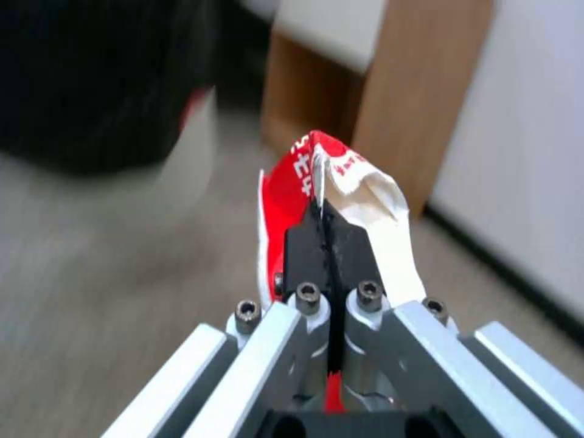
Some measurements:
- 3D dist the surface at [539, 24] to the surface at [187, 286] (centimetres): 77
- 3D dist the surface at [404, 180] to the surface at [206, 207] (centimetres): 46
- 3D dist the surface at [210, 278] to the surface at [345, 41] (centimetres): 42
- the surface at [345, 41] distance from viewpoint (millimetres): 582
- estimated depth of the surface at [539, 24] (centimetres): 59
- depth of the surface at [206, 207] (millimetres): 630
